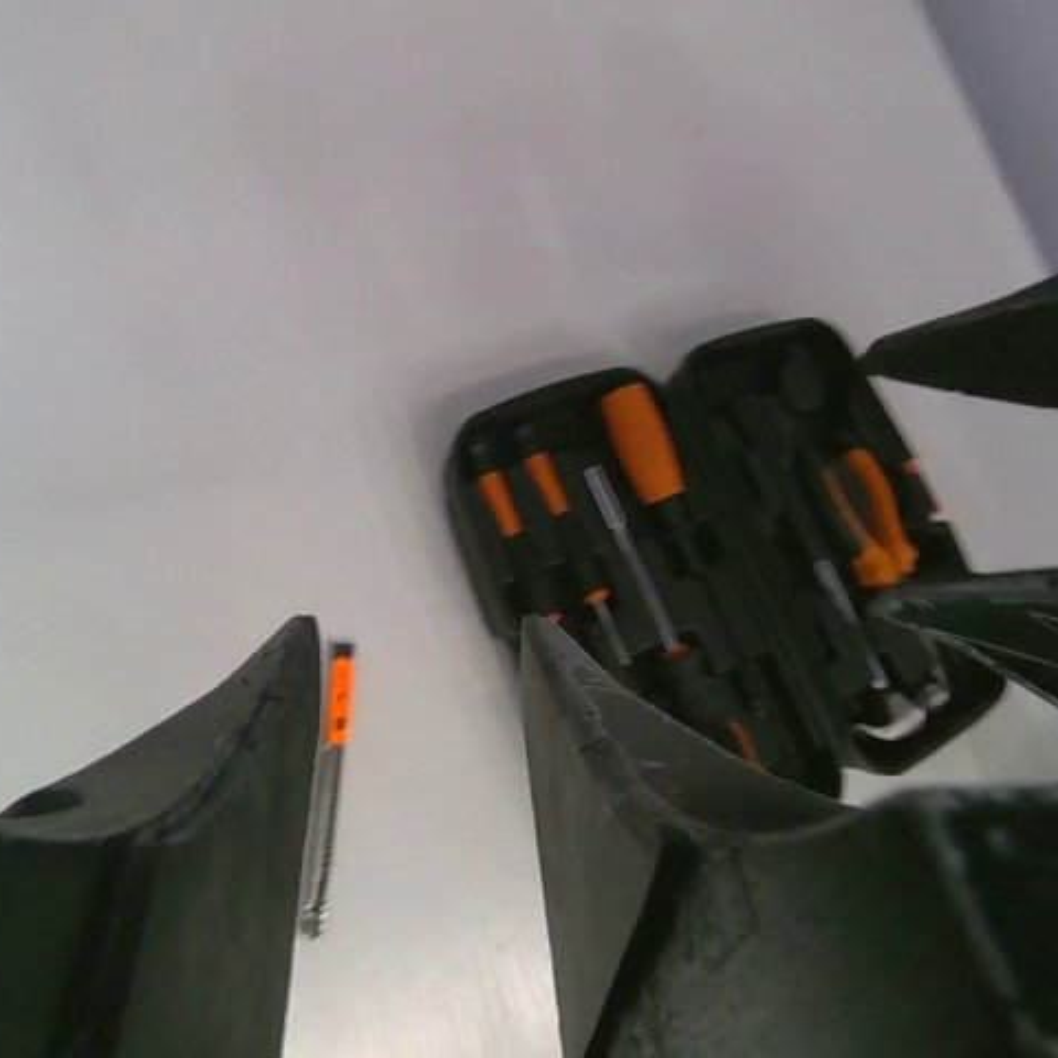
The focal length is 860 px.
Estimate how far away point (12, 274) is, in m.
0.390
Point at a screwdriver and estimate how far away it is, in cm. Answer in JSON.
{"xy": [541, 468], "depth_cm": 43.0}
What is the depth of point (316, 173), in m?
0.462
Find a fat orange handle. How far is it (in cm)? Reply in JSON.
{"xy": [638, 430], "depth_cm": 44.8}
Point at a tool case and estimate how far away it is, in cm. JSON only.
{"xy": [801, 472], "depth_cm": 49.8}
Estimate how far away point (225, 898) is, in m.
0.076
